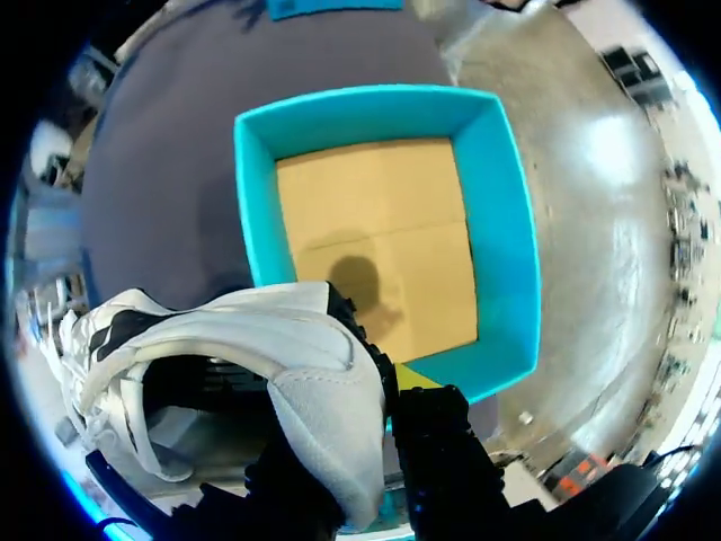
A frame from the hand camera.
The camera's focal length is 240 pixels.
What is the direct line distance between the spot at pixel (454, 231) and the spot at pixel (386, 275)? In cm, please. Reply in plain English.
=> Approximately 12.7cm.
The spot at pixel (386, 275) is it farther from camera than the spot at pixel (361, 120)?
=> yes
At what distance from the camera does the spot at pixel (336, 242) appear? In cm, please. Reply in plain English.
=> It's about 33.2cm away.
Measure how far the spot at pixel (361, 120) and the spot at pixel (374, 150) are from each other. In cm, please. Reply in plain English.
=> About 7.8cm.
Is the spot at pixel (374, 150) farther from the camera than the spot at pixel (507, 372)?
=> yes
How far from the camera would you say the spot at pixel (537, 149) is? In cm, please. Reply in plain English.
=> It's 120.0cm away.
